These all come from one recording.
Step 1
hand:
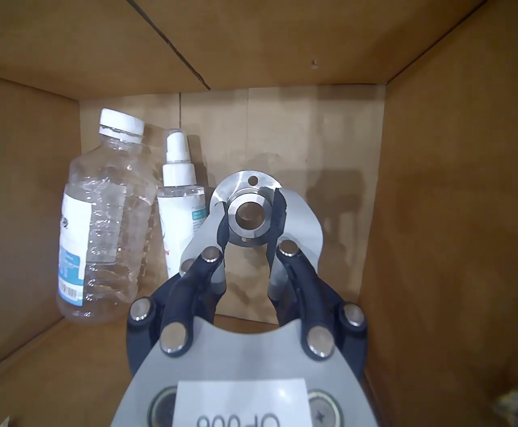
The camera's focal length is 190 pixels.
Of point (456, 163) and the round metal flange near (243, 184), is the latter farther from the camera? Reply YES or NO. YES.
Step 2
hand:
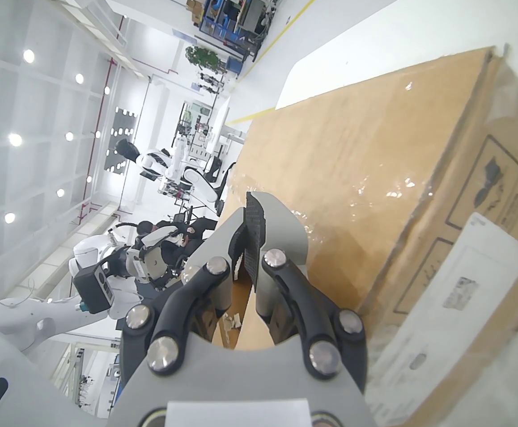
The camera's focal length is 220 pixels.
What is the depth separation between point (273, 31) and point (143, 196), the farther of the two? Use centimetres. 283.8
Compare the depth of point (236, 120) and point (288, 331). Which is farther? point (236, 120)
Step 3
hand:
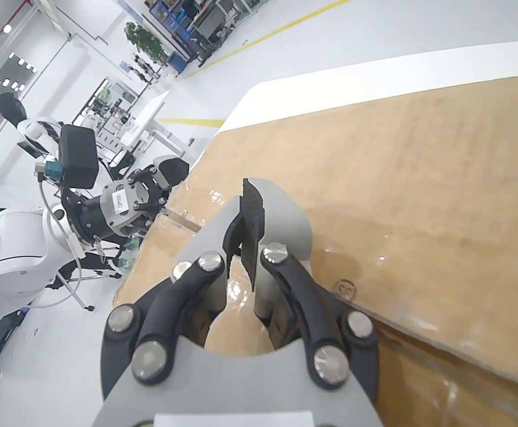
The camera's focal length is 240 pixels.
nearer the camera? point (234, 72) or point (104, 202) point (104, 202)
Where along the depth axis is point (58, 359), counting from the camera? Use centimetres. 215.1
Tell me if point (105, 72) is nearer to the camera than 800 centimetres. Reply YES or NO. YES.
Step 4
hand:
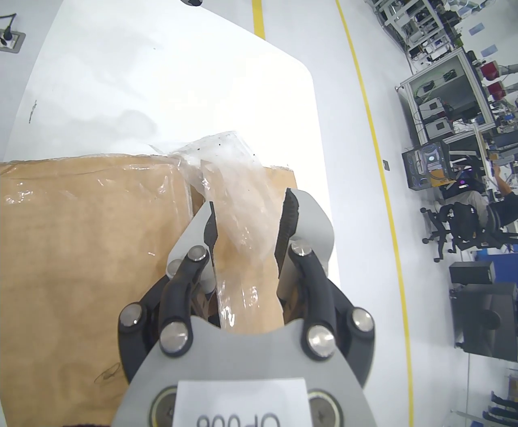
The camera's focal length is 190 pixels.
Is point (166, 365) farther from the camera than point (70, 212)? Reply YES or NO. NO.
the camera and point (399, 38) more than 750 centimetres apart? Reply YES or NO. NO.
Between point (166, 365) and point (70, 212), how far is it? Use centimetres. 11.4
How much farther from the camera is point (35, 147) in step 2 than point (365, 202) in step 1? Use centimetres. 444.8
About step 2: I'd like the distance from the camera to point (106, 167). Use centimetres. 653.0
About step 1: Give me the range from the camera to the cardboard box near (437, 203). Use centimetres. 8.5
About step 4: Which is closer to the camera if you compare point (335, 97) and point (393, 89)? point (335, 97)
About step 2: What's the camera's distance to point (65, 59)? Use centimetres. 456.2
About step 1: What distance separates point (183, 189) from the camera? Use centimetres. 14.7
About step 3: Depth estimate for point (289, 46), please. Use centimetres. 220.9
